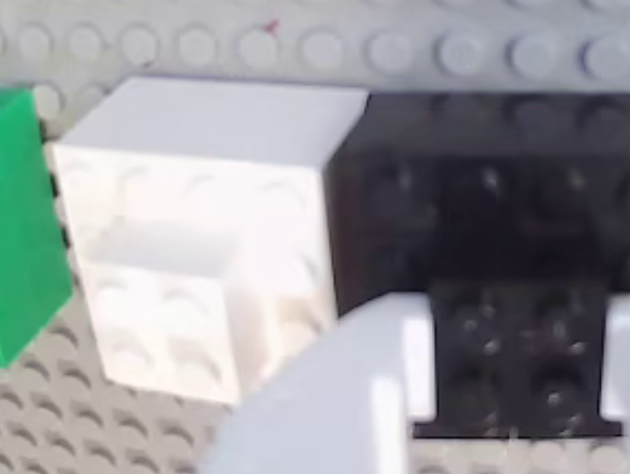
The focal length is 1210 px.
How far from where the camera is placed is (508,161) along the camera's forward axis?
112 millimetres

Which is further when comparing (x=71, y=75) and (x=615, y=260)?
(x=71, y=75)

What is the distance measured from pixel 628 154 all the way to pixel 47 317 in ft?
0.291

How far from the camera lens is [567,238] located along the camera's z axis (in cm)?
11.6

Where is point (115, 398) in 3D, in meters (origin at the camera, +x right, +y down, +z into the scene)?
(-0.032, 0.025, 0.181)

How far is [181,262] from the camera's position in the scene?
13.0 centimetres

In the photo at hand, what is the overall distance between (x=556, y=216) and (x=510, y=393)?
0.018 meters

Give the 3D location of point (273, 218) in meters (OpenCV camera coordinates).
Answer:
(-0.004, -0.002, 0.125)

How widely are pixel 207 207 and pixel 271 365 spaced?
22 mm

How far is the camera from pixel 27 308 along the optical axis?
159 mm

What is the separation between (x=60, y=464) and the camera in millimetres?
197

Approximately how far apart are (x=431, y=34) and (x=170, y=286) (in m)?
0.040

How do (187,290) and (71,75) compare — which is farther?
(71,75)

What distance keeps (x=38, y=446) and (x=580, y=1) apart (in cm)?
12.5

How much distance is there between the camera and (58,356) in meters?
0.181

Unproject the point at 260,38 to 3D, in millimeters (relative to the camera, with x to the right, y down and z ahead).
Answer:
(-6, -23, 137)

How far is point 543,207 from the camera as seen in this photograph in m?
0.114

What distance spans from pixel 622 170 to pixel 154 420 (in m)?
0.096

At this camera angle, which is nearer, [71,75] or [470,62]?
[470,62]

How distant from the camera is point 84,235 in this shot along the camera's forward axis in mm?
137

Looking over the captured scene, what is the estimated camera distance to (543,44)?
126 mm
